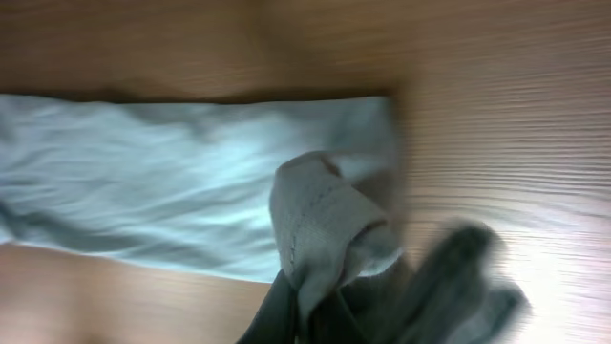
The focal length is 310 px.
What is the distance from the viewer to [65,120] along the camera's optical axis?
0.805 feet

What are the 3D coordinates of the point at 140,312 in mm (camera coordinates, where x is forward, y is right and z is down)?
(337, -178, 156)

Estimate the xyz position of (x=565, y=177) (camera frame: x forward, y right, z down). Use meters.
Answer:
(0.161, 0.138, 0.003)

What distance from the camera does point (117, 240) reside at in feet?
0.913

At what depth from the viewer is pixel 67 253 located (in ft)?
1.093

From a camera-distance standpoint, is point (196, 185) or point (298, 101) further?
point (196, 185)

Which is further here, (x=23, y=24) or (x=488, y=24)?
(x=23, y=24)

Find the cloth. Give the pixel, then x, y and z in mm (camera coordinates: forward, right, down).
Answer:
[172,182], at (235, -99, 8)

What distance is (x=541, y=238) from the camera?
17.7 centimetres

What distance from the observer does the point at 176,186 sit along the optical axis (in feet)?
0.773

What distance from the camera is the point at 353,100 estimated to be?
176 millimetres

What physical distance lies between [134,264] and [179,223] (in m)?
0.098

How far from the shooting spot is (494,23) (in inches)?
5.63

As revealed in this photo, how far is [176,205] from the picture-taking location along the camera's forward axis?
0.244m

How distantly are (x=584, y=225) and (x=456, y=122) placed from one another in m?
0.091

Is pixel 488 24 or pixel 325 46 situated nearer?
pixel 488 24

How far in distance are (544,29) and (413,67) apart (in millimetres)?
57
